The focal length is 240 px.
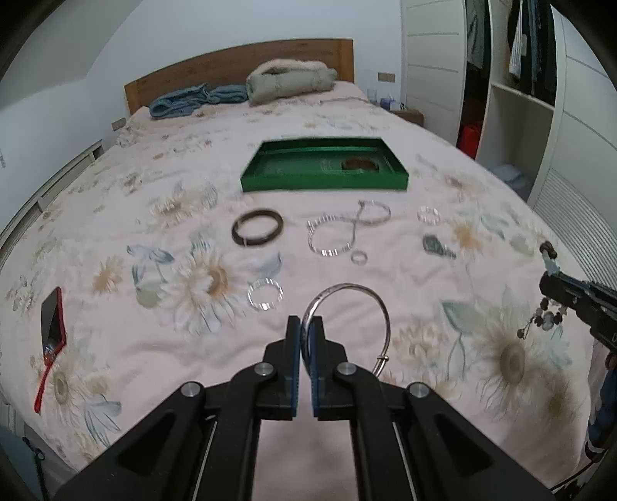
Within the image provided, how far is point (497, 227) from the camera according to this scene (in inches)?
11.88

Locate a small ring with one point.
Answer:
(359,257)

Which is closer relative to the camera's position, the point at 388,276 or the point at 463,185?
the point at 388,276

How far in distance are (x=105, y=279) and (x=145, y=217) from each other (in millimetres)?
160

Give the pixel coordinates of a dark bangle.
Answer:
(257, 232)

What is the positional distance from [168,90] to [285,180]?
1820mm

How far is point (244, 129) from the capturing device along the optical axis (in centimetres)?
77.4

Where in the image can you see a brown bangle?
(361, 164)

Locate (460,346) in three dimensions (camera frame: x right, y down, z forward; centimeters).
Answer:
(15.9, 8.9, 19.3)

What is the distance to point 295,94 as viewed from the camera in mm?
1162

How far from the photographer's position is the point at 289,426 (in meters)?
0.160

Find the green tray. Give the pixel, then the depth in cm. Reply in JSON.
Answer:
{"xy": [324, 183], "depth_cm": 38.9}

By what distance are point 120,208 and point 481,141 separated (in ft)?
5.806

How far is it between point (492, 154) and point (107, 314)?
1897 mm

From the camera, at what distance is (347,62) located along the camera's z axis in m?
1.352

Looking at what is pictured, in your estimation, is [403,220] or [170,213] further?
[170,213]

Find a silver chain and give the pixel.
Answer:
[339, 229]

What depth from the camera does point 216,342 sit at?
0.704ft

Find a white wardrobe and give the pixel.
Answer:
(540, 116)

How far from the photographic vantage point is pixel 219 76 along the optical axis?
130.2cm

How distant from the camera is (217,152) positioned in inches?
23.39

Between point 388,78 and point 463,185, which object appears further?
point 388,78

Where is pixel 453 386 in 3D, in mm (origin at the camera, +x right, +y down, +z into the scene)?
(139, 120, 167)
